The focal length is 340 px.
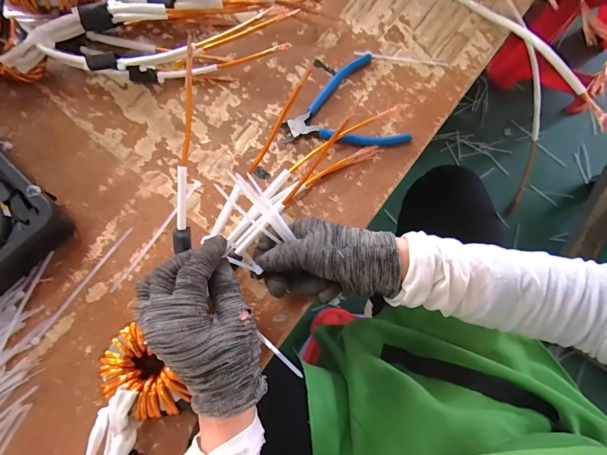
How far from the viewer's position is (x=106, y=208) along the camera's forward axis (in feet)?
1.240

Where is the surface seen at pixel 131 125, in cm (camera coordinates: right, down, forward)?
(-20.1, -11.9, 39.9)

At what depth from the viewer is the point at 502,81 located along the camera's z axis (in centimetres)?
116.1

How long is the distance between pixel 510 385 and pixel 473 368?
44 millimetres

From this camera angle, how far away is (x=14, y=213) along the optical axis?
36.4 centimetres

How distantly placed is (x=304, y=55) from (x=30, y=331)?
16.91 inches

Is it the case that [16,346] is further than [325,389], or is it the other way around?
[325,389]

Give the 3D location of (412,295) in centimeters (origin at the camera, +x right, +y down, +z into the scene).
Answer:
(9.0, 5.7, 28.4)

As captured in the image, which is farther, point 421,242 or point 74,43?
point 74,43

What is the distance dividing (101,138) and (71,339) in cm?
22.3

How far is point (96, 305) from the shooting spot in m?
0.358

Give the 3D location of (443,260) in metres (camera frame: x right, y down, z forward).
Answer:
(0.116, 0.027, 0.283)

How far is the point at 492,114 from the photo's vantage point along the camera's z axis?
1270 millimetres

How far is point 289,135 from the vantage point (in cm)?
39.6

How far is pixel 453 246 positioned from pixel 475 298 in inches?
1.91

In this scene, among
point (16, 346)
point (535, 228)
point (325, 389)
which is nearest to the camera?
point (16, 346)

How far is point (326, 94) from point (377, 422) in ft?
1.322

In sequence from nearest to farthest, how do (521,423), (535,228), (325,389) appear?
(521,423)
(325,389)
(535,228)

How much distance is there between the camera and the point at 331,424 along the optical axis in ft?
1.435

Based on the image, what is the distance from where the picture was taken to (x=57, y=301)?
0.359 metres

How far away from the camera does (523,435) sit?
0.368m

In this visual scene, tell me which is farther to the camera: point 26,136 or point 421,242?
point 26,136

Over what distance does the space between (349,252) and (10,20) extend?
414 millimetres
